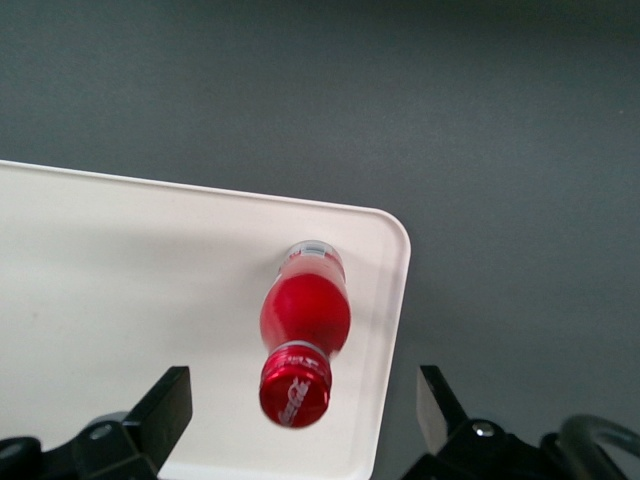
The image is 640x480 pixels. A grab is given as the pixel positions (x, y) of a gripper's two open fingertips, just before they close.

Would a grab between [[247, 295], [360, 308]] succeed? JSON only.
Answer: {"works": false, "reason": "slips"}

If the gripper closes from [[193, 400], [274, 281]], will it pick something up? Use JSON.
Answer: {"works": false, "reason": "slips"}

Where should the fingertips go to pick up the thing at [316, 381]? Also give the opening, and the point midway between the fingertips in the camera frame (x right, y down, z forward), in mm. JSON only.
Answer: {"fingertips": [[243, 353], [353, 362]], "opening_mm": 47, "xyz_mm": [-11, 50, 165]}

